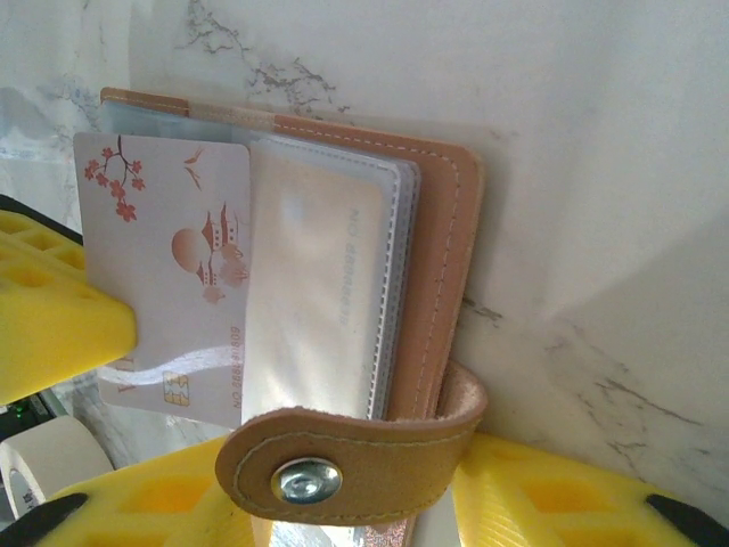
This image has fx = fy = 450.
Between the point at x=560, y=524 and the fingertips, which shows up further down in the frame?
the point at x=560, y=524
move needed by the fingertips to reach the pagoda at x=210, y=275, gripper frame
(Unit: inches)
1.7 to the left; 0.8 up; 1.6 forward
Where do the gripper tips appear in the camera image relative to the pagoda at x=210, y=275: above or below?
below
